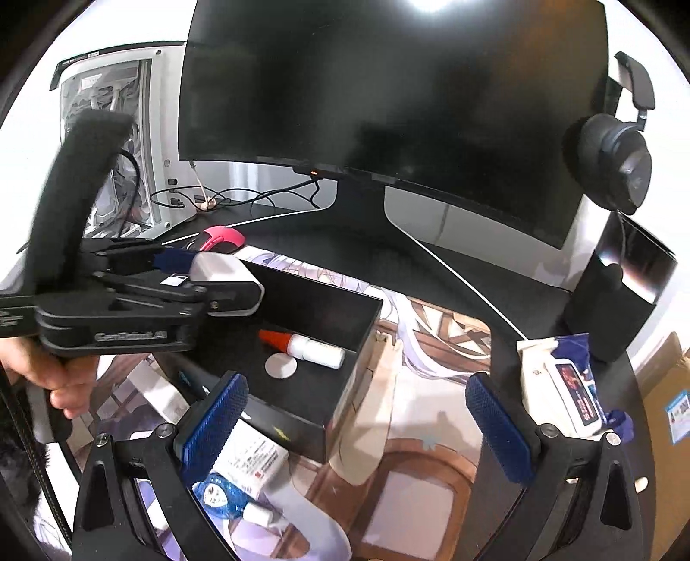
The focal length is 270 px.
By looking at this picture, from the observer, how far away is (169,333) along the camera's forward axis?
3.94 inches

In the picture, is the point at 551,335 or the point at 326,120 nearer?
the point at 326,120

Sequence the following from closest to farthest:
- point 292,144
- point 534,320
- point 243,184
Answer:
1. point 292,144
2. point 534,320
3. point 243,184

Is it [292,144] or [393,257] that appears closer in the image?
[292,144]

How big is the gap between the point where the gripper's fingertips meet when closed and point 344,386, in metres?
0.023

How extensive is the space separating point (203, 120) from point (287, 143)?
181mm

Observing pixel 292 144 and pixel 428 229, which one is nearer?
pixel 292 144

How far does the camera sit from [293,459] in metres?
0.168

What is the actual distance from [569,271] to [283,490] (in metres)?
0.587

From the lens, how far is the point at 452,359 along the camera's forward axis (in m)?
0.259

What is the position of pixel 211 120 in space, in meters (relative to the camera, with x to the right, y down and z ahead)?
(-0.223, -0.276, 0.292)

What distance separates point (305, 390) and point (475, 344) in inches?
7.57

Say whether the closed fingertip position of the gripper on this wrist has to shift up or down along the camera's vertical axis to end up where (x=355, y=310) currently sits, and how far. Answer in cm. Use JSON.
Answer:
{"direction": "up", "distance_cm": 2.8}

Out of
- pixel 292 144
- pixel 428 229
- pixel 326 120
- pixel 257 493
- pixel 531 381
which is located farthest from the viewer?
pixel 428 229

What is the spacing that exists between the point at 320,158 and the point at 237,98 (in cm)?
16.9

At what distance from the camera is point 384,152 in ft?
0.821

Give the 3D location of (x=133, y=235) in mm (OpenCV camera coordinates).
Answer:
(-429, -123, 361)

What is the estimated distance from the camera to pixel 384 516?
138 millimetres

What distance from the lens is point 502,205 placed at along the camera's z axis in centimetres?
23.3

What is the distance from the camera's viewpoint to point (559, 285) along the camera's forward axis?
0.434 m

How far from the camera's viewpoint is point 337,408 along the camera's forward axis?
0.463 ft

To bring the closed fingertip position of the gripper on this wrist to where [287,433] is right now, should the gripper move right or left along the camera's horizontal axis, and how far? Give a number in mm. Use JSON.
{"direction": "left", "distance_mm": 44}

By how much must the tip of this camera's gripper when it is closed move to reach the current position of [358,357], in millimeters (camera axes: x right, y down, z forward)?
(0, 0, 36)

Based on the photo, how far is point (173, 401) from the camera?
15.0 centimetres

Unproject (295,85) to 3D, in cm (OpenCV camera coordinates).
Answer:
(-7.3, -25.5, 23.2)

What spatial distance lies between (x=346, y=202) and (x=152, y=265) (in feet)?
1.192

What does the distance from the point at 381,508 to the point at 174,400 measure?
16.9 cm
